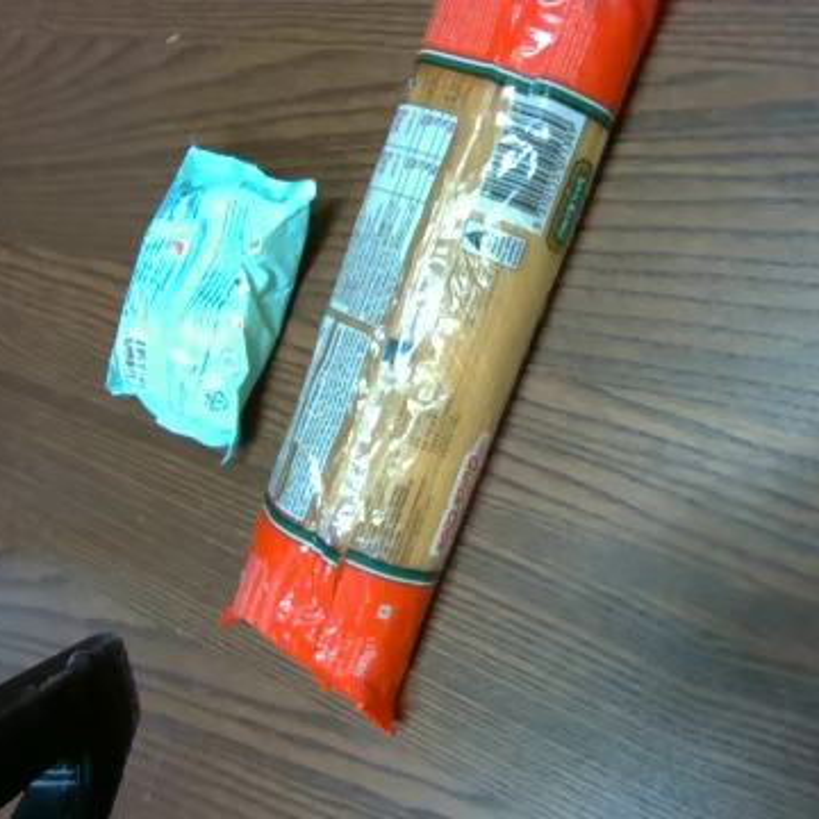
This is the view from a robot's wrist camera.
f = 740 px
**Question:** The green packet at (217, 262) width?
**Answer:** 2.8 inches.

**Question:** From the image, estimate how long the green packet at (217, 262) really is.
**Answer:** 5.0 inches.

